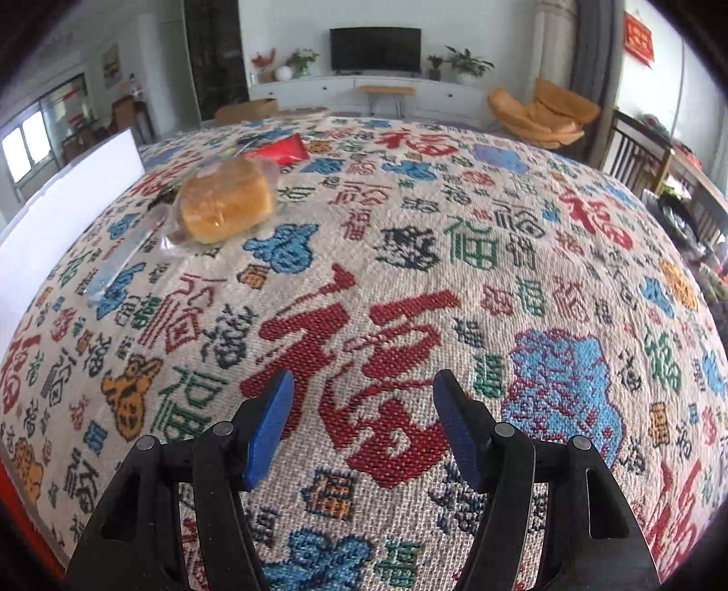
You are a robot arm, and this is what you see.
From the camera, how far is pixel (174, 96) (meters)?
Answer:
~2.466 meters
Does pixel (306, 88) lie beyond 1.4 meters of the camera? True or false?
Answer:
true
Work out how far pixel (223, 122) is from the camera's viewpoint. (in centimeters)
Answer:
~219.0 centimeters
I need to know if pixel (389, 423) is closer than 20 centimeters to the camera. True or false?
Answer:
true
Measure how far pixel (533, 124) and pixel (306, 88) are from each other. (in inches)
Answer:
~81.1 inches
